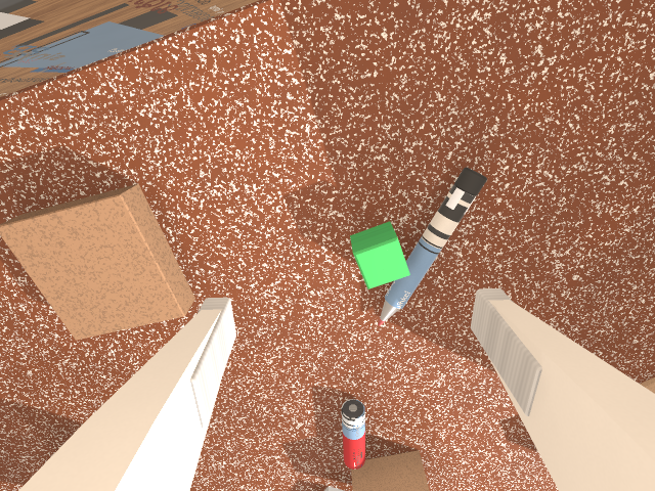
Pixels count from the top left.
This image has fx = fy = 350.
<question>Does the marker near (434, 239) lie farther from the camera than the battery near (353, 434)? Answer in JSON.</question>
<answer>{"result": false}</answer>
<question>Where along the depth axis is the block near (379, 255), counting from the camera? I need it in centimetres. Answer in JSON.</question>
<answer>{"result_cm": 22.5}</answer>
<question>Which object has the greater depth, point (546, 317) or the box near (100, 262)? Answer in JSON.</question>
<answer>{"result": "point (546, 317)"}</answer>
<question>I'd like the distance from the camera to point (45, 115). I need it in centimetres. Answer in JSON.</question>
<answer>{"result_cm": 21.4}</answer>
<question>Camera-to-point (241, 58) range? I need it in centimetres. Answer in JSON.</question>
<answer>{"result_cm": 20.2}</answer>
